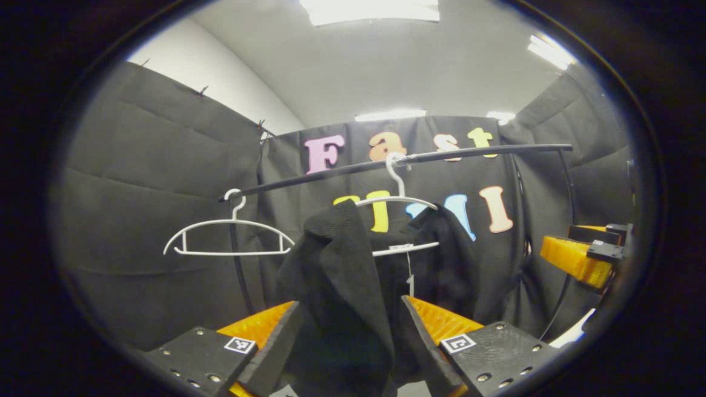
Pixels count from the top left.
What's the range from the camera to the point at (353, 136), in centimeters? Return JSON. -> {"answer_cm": 133.1}
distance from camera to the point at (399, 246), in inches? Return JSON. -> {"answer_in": 13.7}
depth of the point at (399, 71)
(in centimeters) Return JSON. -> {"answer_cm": 191.5}
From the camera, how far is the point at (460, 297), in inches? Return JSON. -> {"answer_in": 10.8}
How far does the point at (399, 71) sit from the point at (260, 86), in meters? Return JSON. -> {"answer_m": 1.774}
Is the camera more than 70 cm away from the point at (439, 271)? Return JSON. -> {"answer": false}
